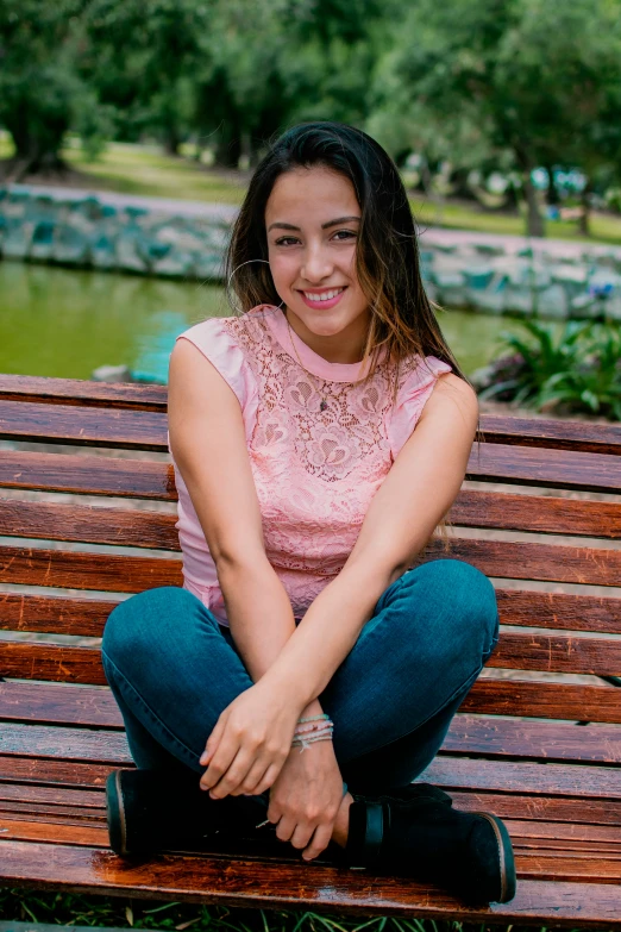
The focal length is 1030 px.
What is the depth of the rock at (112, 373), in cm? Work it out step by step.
Opposite edges: (91, 375), (131, 374)
Actual size ≈ 24.8 cm
Apparent size = √((131 - 91)² + (375 - 374)²) = 40 px
Distance from the camera = focal length · actual size / apparent size = 1030 · 24.8 / 40 = 638.6 cm
